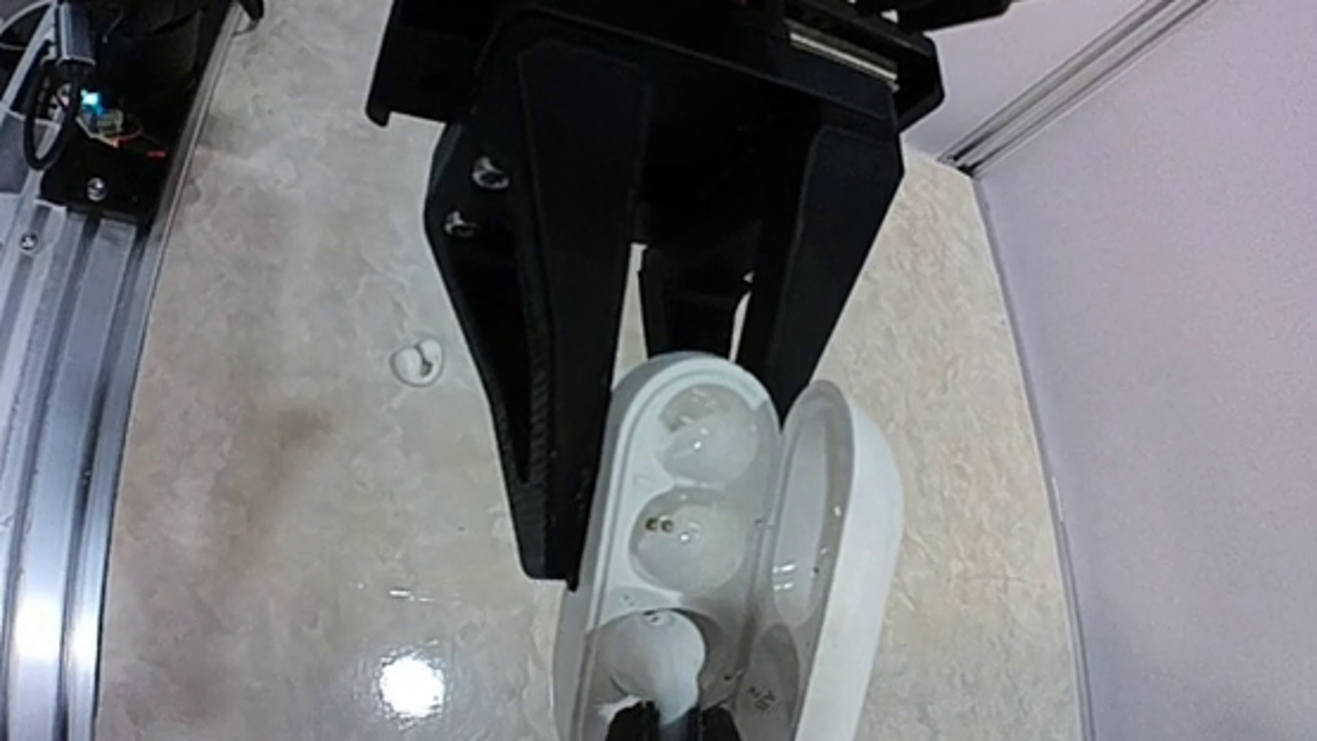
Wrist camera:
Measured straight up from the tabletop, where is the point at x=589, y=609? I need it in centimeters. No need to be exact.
30 cm
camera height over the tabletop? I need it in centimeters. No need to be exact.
40 cm
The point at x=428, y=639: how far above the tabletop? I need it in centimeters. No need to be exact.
0 cm
